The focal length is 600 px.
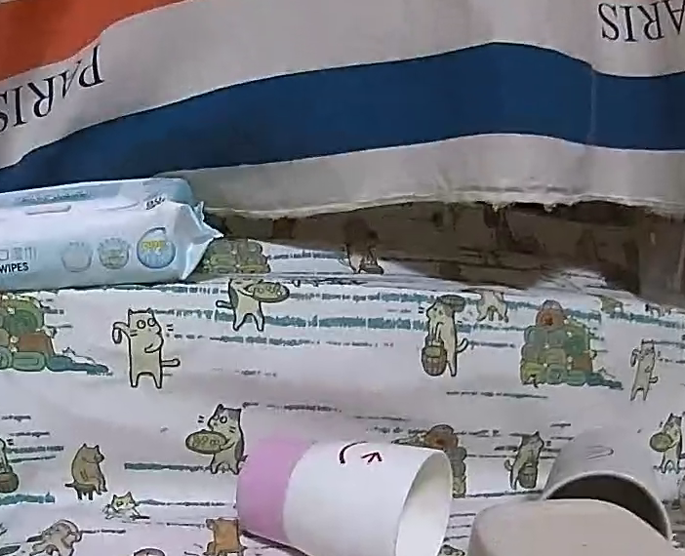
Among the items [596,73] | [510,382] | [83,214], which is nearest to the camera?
[83,214]

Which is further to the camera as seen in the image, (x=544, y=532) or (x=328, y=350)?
(x=328, y=350)

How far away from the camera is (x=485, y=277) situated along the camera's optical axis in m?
0.493

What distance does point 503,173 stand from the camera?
0.392 m

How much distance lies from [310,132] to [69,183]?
0.628 feet

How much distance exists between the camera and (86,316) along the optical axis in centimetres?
35.1

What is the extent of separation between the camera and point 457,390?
410 millimetres

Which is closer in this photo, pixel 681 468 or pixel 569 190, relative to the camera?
pixel 569 190

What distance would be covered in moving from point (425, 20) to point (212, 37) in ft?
0.504

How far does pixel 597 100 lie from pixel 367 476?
0.367 m

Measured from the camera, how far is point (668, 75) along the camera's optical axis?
1.422 feet

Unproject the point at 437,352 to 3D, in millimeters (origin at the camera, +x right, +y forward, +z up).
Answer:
(65, 405, -49)

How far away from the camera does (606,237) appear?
0.613 metres

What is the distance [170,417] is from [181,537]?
79 millimetres

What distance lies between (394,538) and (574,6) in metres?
0.400

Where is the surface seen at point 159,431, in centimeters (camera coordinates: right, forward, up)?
(-11.8, 36.6, -9.8)

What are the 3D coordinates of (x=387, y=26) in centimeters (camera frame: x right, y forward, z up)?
(4.0, 41.6, 18.6)

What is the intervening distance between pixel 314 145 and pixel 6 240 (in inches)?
8.87

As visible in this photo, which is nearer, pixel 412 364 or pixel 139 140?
pixel 412 364

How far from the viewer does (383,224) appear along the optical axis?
1.850ft

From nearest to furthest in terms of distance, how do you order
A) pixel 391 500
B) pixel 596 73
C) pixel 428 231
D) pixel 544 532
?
pixel 544 532 → pixel 391 500 → pixel 596 73 → pixel 428 231

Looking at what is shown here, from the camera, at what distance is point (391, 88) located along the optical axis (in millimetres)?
426

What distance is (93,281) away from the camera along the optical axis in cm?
35.5
